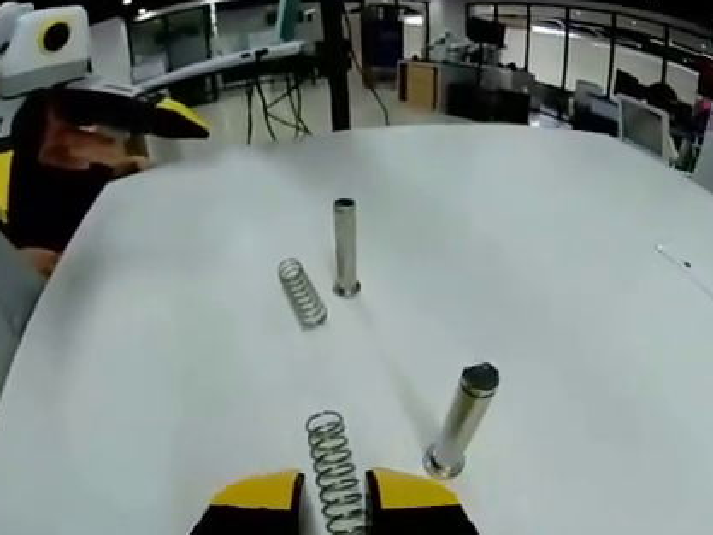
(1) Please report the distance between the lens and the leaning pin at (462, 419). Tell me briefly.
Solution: 0.104 m from the camera.
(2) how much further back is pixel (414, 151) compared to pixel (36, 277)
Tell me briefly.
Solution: Looks like 0.252 m.
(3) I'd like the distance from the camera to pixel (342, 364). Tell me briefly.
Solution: About 0.175 m.
